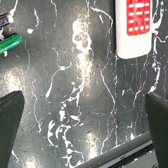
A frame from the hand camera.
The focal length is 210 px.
What's nearer the camera in this picture, pixel (100, 20) or pixel (6, 86)?
pixel (6, 86)
Say the depth of pixel (9, 38).
About 20.3 centimetres.
Pixel (143, 26) farther than pixel (6, 69) by?
My estimate is 5.6 centimetres.
